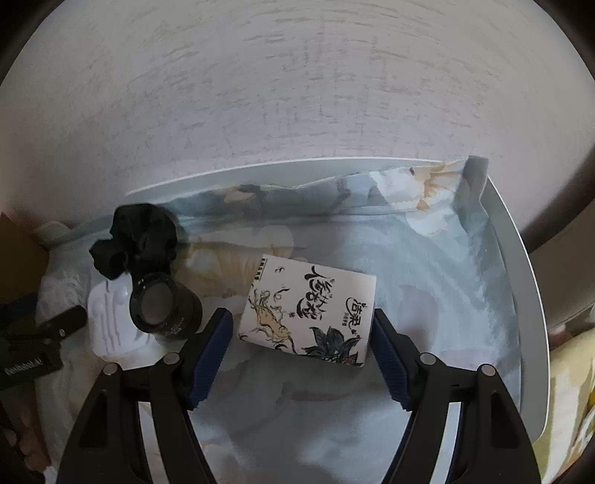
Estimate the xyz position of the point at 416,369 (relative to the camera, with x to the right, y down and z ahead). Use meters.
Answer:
(0.042, 0.043, 0.065)

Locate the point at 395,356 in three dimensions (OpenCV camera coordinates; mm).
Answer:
(37, 41, 73)

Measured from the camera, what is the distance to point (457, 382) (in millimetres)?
56

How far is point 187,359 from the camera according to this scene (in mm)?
71

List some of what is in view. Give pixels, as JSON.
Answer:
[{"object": "tissue pack", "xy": [308, 311]}]

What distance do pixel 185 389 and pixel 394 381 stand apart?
0.239 feet

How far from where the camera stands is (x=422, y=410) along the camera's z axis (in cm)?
4.4

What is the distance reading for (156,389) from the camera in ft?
0.17

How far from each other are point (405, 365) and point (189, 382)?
0.244ft

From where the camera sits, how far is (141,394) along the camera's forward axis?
53mm

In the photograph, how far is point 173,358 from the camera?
0.226 ft

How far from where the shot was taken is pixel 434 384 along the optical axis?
2.10 inches

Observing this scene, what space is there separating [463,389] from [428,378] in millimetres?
17

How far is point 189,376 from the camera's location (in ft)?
0.20
